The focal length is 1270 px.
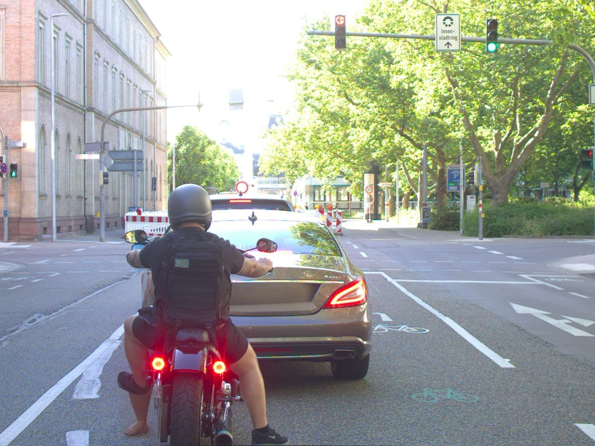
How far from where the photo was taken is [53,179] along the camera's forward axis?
166 feet

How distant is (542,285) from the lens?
24.0 meters

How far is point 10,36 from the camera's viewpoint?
4839 centimetres

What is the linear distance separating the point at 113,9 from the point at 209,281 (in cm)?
5908

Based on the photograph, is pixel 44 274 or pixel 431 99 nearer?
pixel 44 274

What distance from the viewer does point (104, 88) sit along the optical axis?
6069 cm

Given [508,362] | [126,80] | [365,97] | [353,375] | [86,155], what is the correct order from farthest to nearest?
[365,97]
[126,80]
[86,155]
[508,362]
[353,375]

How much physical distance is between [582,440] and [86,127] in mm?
50899

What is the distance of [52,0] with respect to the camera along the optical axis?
49.6 meters

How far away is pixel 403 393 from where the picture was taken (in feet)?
33.4

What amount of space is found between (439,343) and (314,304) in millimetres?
4278

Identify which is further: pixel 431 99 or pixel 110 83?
pixel 110 83

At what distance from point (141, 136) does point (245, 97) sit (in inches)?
964

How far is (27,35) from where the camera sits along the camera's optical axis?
48.2 m

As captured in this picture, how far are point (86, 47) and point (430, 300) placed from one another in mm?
40701

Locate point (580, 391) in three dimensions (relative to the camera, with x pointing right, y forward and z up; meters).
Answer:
(2.30, 10.38, -1.37)

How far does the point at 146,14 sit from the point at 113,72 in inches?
613

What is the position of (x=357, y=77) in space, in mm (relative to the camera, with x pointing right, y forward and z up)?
(3528, 75420, 8561)

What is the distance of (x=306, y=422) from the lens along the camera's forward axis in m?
8.81

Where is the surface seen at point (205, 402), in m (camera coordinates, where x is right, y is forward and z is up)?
(-0.49, 6.82, -0.95)

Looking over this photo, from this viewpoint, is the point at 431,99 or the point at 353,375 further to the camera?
the point at 431,99

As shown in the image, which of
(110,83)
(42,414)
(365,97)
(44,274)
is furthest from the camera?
(365,97)

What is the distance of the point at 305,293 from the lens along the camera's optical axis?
972cm
